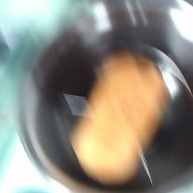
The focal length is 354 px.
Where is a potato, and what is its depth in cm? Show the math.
Position in the image: (118, 126)
Endpoints: (95, 180), (144, 59)
Size in pixels = √((144 - 95)² + (180 - 59)²) = 131 px
Real size ≈ 9.3 cm
Depth = focal length · real size / size in pixels = 354 · 9.3 / 131 = 25.1 cm
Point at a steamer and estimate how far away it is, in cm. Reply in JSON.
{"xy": [127, 102], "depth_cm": 24.5}
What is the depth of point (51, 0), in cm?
30.4
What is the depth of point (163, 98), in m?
0.253
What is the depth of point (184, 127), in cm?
25.5
